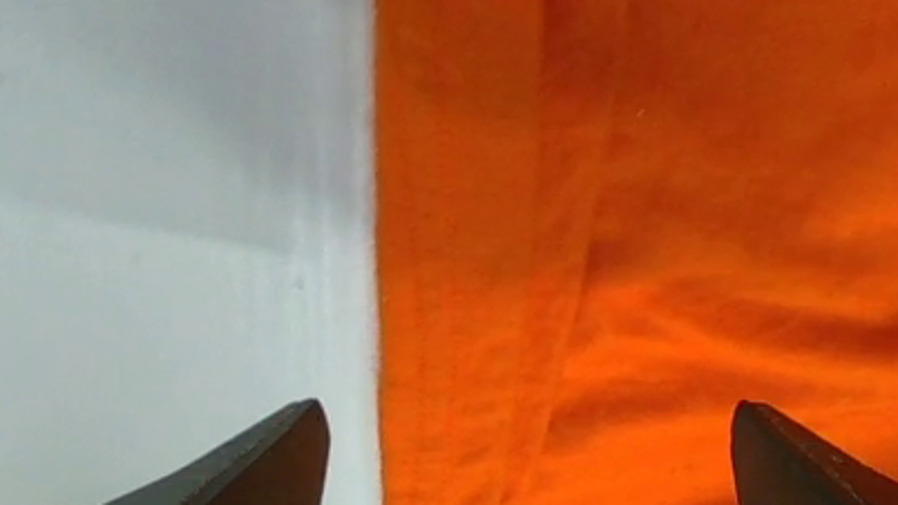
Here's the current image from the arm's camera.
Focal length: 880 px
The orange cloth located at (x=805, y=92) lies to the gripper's right.
